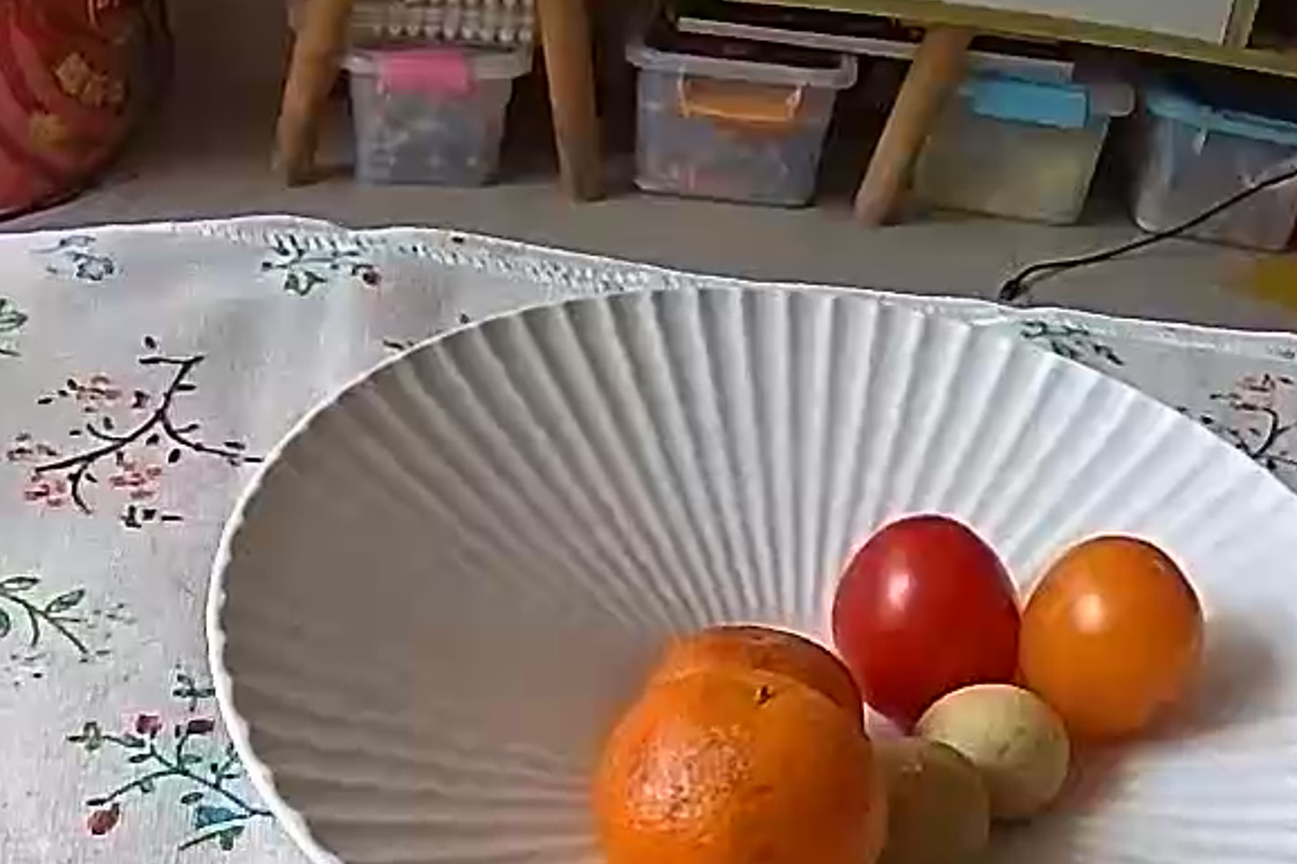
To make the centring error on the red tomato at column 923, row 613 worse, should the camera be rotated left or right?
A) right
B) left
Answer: B
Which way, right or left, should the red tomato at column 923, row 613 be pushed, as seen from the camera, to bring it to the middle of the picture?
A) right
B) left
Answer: B
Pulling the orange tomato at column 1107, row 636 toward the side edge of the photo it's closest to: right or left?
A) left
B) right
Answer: B
